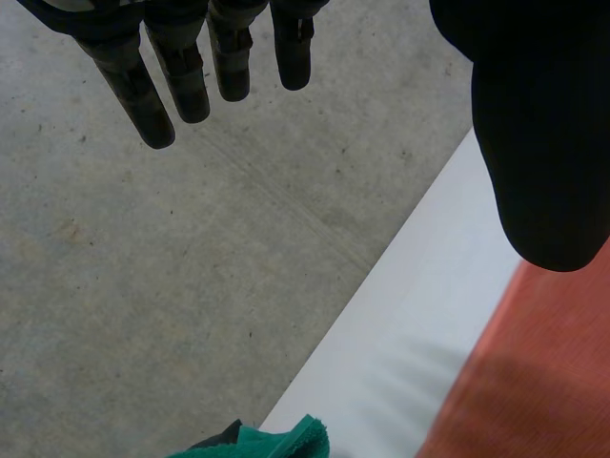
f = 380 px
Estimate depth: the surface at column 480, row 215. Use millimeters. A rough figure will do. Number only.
446

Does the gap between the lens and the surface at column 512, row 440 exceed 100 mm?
yes

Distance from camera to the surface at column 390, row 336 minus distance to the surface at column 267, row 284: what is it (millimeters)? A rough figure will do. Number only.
-179

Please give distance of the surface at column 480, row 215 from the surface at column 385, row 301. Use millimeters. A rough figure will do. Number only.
165

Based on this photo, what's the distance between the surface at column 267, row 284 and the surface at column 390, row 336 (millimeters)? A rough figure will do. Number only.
242

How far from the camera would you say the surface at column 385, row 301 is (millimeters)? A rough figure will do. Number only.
509

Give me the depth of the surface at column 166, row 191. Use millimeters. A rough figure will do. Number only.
587

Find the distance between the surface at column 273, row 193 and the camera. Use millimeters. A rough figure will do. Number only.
628

